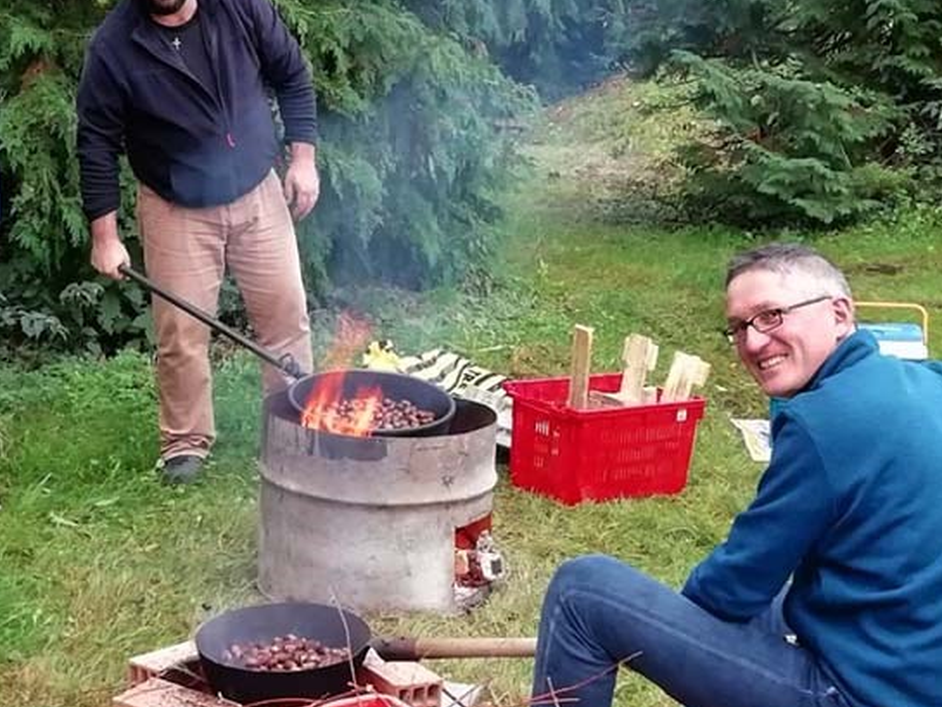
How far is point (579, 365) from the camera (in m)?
5.430
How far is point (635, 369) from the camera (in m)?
5.652
